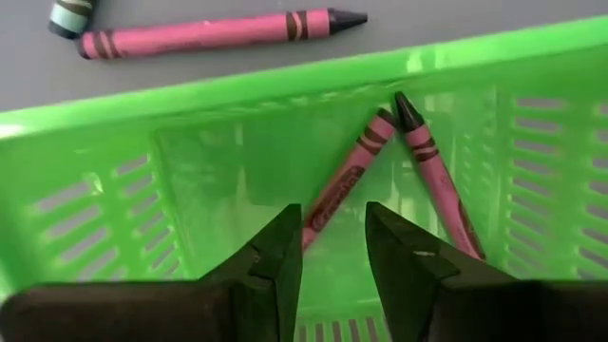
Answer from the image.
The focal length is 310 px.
The longest measurement of the purple crayon at column 300, row 25 is around 9 centimeters.
The depth of the purple crayon at column 300, row 25 is 9 centimeters.
The distance from the camera to the green tray comes out to 11 centimeters.
